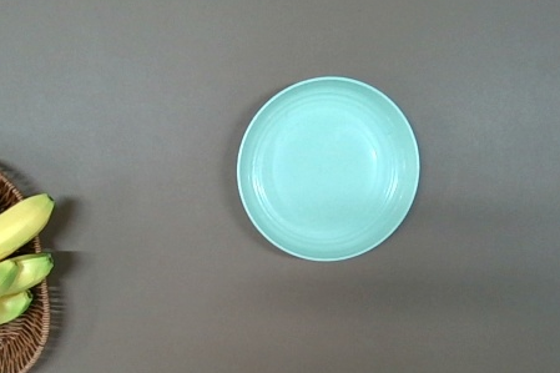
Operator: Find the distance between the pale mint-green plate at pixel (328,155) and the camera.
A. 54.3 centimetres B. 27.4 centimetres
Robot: A. 54.3 centimetres
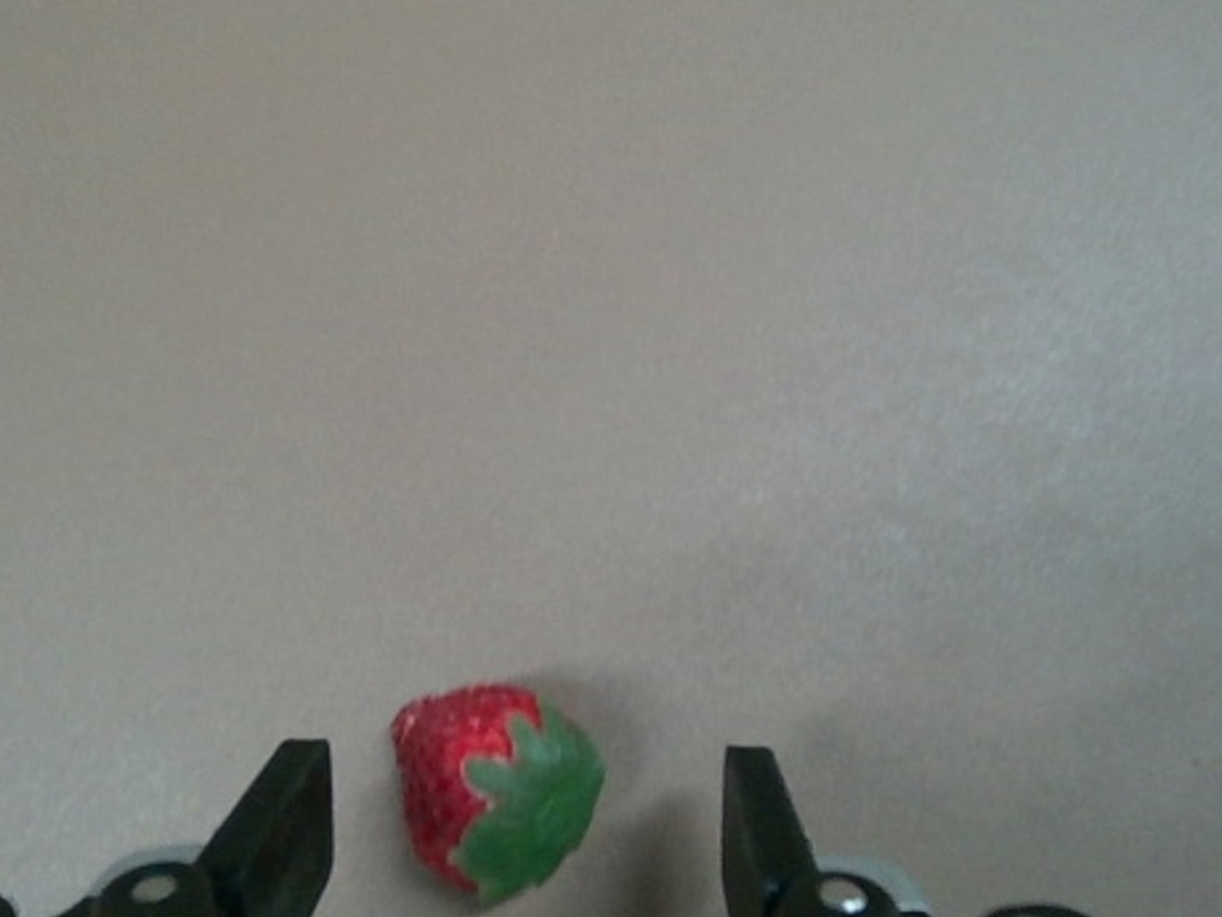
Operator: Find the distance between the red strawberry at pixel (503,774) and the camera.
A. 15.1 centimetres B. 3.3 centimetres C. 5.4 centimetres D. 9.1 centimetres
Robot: A. 15.1 centimetres
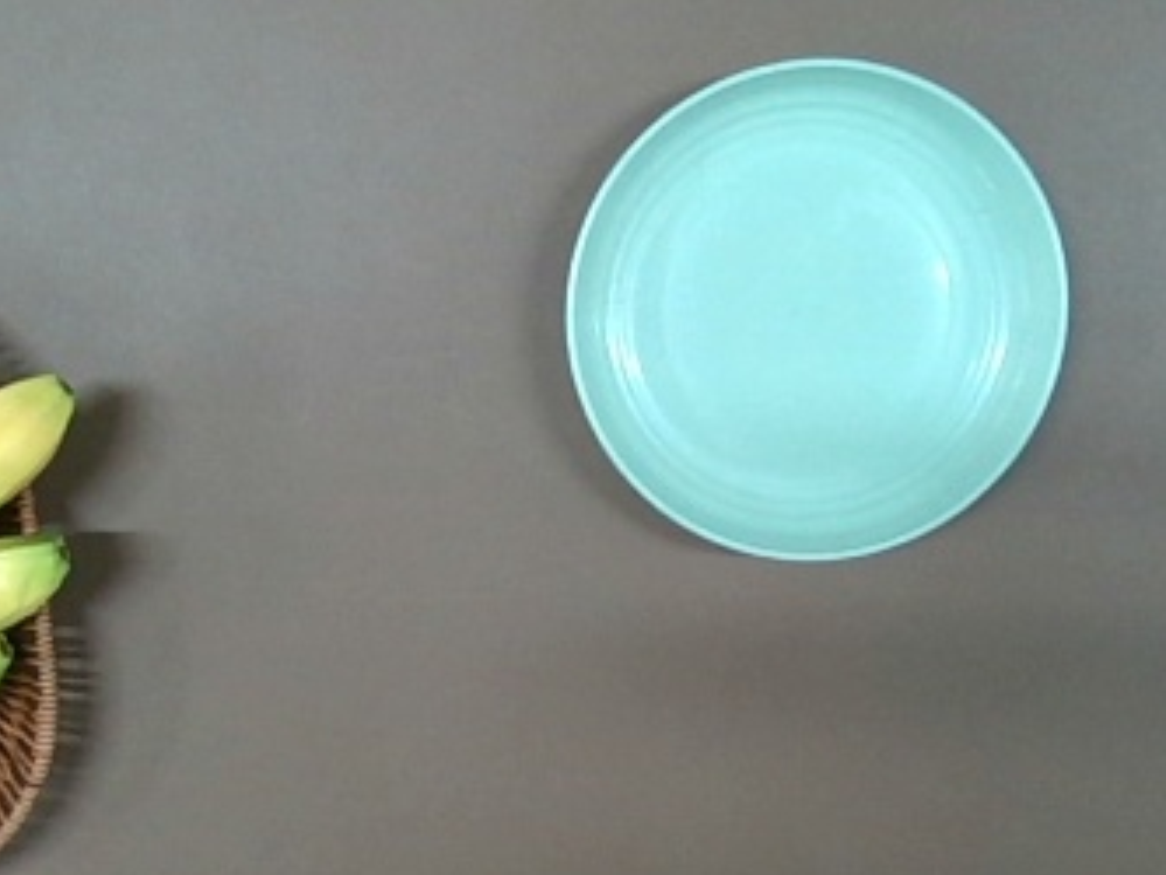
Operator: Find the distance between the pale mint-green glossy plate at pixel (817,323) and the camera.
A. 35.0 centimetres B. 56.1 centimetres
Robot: B. 56.1 centimetres
